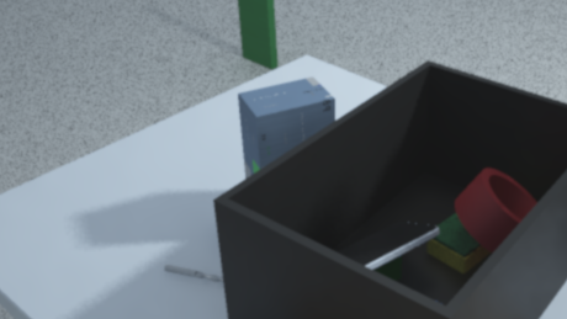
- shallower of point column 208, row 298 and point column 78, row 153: Point column 208, row 298
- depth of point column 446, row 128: 96.9 cm
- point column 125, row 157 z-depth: 111.5 cm
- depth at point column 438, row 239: 86.2 cm
